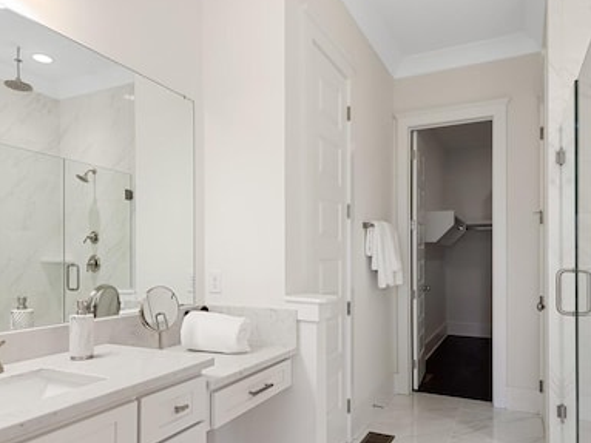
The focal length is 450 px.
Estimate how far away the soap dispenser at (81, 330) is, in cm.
144.6
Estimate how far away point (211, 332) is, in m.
1.899
